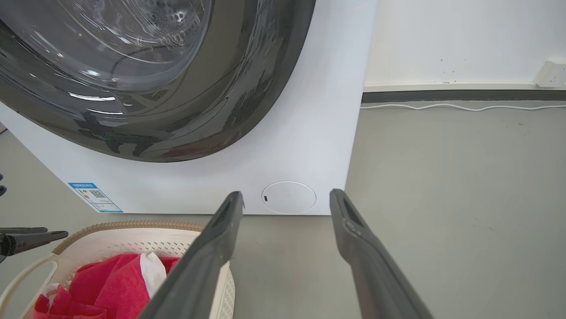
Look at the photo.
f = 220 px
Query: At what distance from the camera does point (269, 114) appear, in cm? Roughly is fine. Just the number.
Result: 29
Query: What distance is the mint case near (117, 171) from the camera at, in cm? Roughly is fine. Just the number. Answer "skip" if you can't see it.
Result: skip
